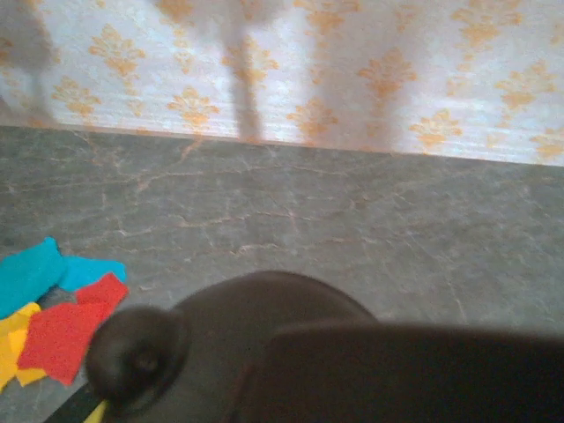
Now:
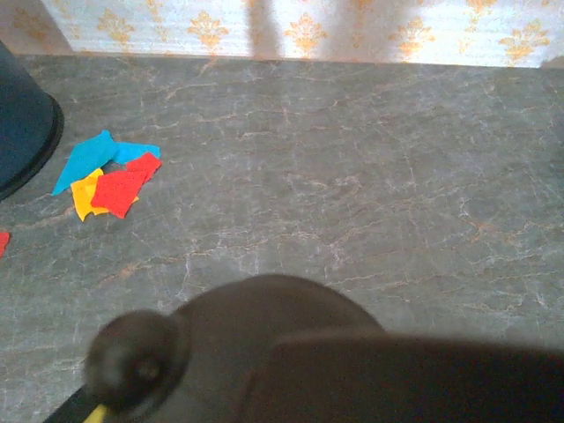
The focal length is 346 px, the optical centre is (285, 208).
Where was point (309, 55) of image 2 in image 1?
[315, 141]
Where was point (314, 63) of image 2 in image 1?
[320, 150]
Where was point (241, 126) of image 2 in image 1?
[237, 235]
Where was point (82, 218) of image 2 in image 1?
[0, 389]
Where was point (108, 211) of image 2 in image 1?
[45, 374]
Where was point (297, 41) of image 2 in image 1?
[301, 126]
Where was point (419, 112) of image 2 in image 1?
[453, 219]
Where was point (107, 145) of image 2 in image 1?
[51, 261]
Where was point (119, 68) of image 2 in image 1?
[77, 146]
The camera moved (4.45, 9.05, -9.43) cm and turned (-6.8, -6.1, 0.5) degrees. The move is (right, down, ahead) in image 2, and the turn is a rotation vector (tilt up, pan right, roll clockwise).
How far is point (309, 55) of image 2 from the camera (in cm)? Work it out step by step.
Match in image 1: (315, 141)
Lens distortion: small
With the camera's turn undone = (315, 141) rotated by (6.8, 6.1, -0.5) degrees = (353, 95)
Parallax in x = 353 - 309 = 44 px
Pixels from centre = 353 - 285 = 68 px
Depth = (focal length * move right - pixels from centre * move ahead) / parallax = (346 * 4.45 - 68 * (-9.43)) / 44 = (1539.7 - (-641.24)) / 44 = 2180.94 / 44 = 49.6 cm
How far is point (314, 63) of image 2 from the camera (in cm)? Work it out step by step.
Match in image 1: (320, 150)
Lens distortion: small
With the camera's turn undone = (320, 150) rotated by (6.8, 6.1, -0.5) degrees = (359, 105)
Parallax in x = 359 - 314 = 45 px
Pixels from centre = 359 - 285 = 74 px
Depth = (focal length * move right - pixels from centre * move ahead) / parallax = (346 * 4.45 - 74 * (-9.43)) / 45 = (1539.7 - (-697.82)) / 45 = 2237.52 / 45 = 49.7 cm
